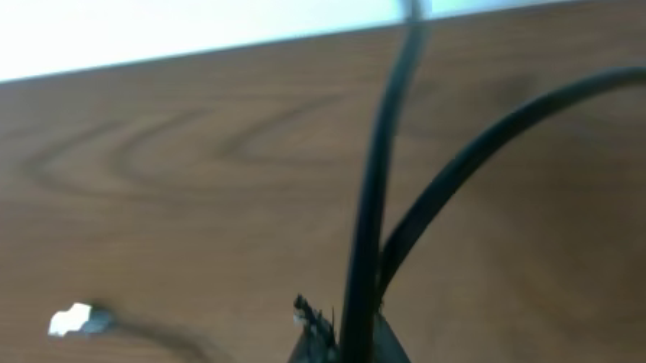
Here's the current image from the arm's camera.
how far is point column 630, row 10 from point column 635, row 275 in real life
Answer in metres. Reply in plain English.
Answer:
Point column 635, row 275 and point column 630, row 10 are 0.205 m apart.
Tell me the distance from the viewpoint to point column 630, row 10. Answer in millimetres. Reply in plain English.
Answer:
In camera coordinates, point column 630, row 10 has a depth of 350 mm.
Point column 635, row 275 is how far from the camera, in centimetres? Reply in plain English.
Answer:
The estimated depth of point column 635, row 275 from the camera is 28.2 cm.
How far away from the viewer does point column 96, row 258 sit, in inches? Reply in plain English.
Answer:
The estimated depth of point column 96, row 258 from the camera is 15.2 in.
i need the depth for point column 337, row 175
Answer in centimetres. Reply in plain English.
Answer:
From where the picture was taken, point column 337, row 175 is about 36.0 cm away.
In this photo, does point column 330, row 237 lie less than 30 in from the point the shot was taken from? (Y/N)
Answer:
Y
